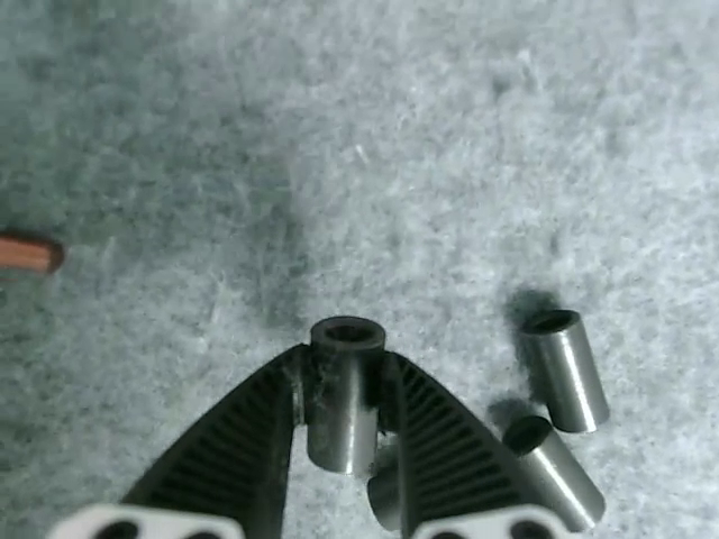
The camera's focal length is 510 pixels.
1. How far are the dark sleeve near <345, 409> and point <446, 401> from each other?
0.024 m
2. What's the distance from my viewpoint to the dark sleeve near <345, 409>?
0.115 m
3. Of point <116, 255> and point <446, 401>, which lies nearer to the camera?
Point <446, 401>
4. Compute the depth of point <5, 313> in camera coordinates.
0.169 m
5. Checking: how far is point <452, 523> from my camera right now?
0.076 m
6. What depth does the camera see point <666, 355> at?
0.161 m
